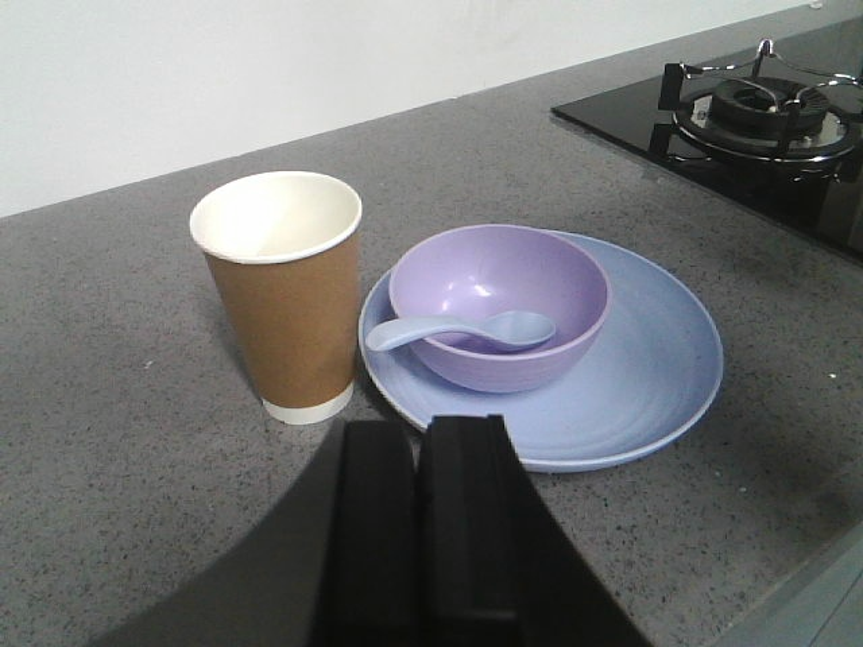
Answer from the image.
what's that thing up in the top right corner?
it's a gas stove burner on a black cooktop.
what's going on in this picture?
a dark gripper reaches over a speckled grey counter with a brown paper cup, a pale blue plate, a lavender bowl and a spoon, and there's a gas burner further back.
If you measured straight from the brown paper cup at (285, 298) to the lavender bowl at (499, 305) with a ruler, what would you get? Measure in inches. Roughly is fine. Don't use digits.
Seven inches.
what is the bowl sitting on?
the bowl is sitting on a pale blue plate.
